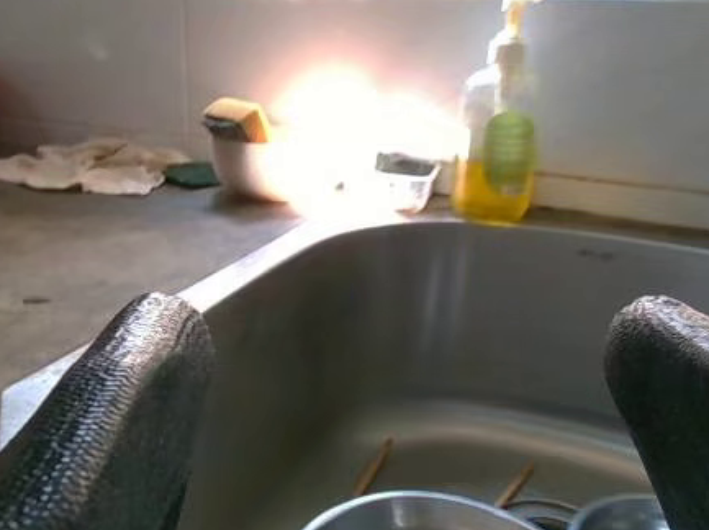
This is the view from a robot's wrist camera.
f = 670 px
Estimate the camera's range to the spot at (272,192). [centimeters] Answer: approximately 61.5 cm
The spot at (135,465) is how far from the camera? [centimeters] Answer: approximately 6.8 cm
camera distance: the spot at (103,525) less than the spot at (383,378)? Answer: yes
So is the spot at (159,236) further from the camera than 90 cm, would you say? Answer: no
